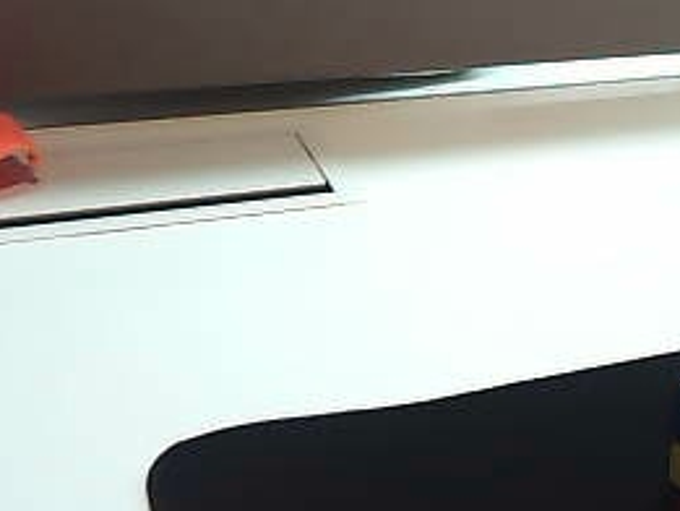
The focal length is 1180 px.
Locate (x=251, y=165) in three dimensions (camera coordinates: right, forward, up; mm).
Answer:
(-49, 681, 51)

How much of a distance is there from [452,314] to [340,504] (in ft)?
0.457

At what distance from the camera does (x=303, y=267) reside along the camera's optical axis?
0.572 m

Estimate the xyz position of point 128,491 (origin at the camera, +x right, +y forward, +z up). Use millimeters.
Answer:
(-69, 430, -78)

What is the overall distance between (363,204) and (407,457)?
8.85 inches

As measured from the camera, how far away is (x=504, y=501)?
410mm

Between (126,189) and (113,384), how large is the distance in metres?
0.189

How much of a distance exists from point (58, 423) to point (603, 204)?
1.005 ft

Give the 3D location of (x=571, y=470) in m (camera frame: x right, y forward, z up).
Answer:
(0.082, 0.423, -0.077)

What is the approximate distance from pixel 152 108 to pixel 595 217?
299 millimetres

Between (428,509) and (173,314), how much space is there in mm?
173

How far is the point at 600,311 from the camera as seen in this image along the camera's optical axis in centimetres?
52.8

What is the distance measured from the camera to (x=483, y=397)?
1.528 feet

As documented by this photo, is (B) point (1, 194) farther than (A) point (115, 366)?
Yes

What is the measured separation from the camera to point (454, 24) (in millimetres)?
755

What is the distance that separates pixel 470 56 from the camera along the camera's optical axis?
2.523 feet

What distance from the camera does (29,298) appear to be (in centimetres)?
55.1

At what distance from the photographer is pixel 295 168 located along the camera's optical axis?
0.681 meters

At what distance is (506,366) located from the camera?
0.489 meters
